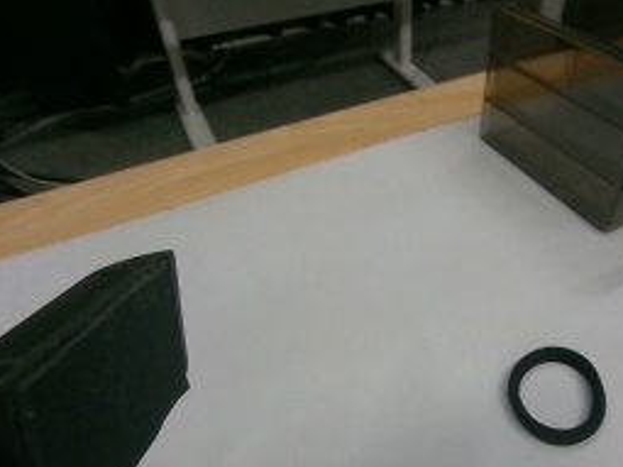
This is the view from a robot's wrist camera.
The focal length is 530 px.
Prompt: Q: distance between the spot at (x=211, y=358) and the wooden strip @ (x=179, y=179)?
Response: 19.3cm

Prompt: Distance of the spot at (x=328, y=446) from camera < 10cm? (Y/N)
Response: N

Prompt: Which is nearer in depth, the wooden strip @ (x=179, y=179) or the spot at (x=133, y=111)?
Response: The wooden strip @ (x=179, y=179)

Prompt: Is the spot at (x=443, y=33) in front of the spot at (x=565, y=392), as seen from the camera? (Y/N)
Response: N

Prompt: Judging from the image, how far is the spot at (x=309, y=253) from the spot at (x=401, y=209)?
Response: 7.1cm

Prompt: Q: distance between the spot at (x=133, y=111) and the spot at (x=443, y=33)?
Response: 123.1cm

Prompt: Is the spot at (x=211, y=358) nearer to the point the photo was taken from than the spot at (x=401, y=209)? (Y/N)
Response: Y

